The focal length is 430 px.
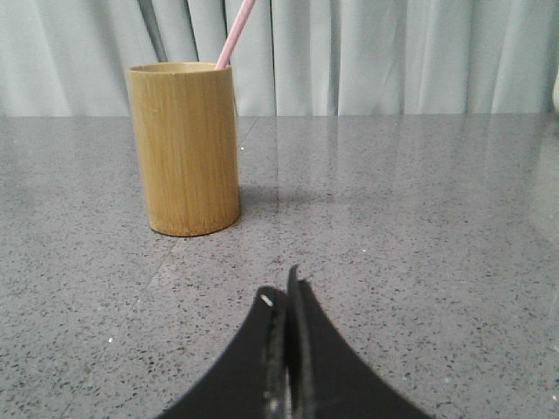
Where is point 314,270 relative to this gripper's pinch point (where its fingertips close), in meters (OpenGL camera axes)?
(0.023, -0.018, -0.185)

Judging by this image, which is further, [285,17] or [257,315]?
[285,17]

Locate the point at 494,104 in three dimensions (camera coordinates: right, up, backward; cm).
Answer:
(35.9, 15.7, -71.5)

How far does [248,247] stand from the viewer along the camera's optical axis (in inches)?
13.12

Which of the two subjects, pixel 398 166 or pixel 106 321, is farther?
pixel 398 166

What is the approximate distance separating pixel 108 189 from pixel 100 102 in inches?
15.87

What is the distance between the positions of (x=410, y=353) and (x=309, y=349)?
0.17 meters

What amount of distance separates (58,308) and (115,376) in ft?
0.26

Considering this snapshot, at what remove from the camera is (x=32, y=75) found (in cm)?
79.1

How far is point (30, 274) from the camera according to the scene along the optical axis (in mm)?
309

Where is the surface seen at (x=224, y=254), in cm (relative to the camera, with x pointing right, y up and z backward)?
(-3.9, -4.2, -32.5)

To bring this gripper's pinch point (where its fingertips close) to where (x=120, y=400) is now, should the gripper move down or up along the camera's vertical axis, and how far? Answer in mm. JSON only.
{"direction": "down", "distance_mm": 63}

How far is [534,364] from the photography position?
0.21m

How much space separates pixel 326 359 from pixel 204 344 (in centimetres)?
17.4

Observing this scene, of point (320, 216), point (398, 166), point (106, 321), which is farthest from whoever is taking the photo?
point (398, 166)

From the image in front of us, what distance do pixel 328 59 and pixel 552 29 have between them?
1.113 feet

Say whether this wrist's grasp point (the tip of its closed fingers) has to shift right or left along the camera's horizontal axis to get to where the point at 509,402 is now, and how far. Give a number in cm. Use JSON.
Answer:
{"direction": "right", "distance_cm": 10.2}

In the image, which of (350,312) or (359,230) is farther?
(359,230)

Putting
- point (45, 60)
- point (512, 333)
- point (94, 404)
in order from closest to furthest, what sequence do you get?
1. point (94, 404)
2. point (512, 333)
3. point (45, 60)

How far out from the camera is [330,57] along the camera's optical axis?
72.3 centimetres

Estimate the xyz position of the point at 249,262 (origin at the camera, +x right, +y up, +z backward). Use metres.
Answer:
(-0.020, -0.046, -0.313)

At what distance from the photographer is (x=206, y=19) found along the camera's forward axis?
28.26 inches

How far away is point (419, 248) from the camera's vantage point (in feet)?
1.06

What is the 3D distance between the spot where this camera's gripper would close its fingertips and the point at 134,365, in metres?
0.14

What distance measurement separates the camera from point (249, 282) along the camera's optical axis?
29.0 centimetres

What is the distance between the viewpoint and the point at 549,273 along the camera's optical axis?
0.29 metres

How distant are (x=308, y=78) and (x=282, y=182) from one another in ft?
1.14
